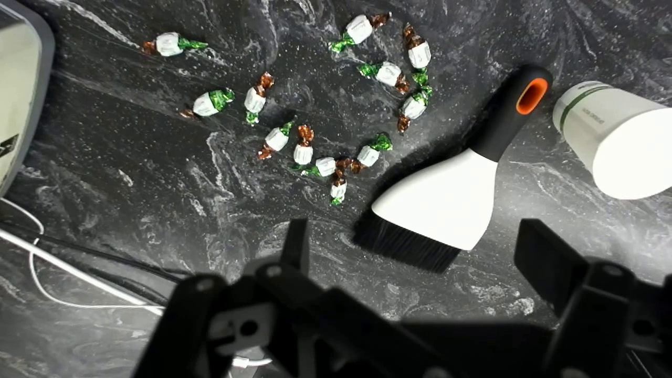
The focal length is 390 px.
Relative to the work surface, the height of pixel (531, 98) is 23 mm.
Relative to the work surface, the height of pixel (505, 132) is 29 mm.
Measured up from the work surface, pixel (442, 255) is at 24 mm.
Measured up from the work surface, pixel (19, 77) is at 44 mm.
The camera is 393 mm above the work surface.
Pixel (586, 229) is 0 mm above the work surface.
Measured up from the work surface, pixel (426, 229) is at 31 mm.
